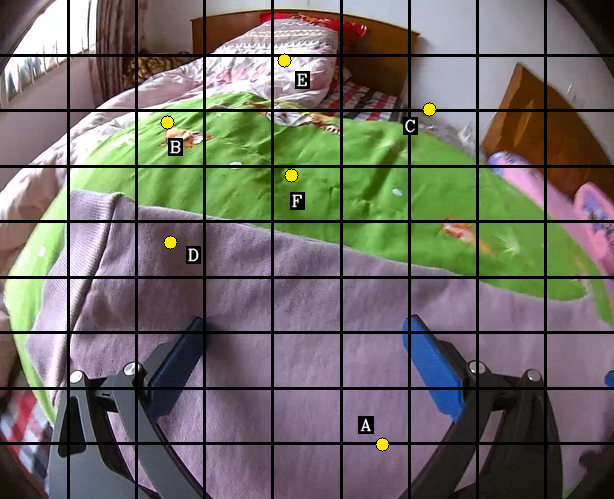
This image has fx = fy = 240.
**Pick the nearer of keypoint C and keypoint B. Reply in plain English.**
Keypoint B is nearer.

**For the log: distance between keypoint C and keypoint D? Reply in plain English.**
The distance is about 1.523m.

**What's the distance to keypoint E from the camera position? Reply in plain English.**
I'd estimate 0.712m.

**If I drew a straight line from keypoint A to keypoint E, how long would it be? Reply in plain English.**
approx 1.069m

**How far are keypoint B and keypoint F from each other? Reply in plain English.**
Best guess: 0.170m.

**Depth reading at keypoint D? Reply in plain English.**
Somewhere near 0.106m.

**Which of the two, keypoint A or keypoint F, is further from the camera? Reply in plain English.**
Keypoint F, I'd say.

